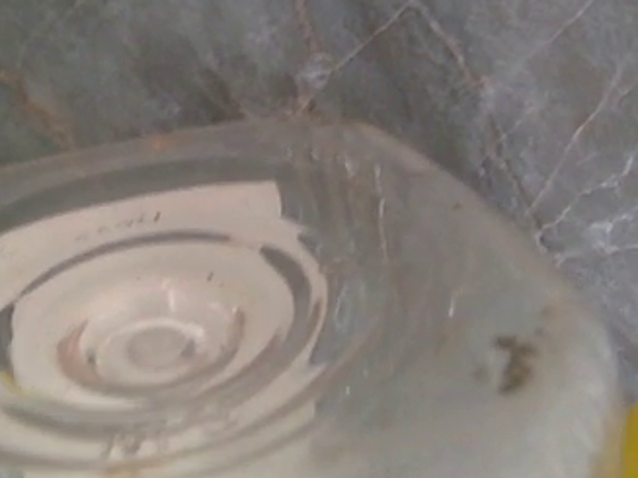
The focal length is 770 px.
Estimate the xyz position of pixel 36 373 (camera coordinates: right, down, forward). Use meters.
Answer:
(-0.032, 0.015, 0.088)

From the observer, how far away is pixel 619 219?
12.8cm

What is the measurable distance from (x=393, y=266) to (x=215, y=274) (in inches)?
0.94

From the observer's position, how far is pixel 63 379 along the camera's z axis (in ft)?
0.290

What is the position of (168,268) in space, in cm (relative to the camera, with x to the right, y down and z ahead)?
(-1.8, 0.3, 9.4)

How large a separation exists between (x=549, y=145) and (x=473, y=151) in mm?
13

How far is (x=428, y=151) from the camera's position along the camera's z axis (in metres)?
0.111

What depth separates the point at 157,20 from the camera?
9.0 centimetres

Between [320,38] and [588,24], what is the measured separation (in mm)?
42

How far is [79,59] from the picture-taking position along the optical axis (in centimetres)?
8.8

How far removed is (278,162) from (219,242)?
13 mm

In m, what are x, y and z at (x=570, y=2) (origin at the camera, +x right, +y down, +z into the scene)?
(0.036, -0.034, 0.110)

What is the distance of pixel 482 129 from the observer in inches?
4.43

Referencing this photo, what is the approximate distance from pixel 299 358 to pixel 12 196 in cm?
4.0

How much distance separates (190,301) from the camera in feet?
0.310

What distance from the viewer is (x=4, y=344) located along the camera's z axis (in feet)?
0.286

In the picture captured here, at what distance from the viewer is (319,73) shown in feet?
0.328
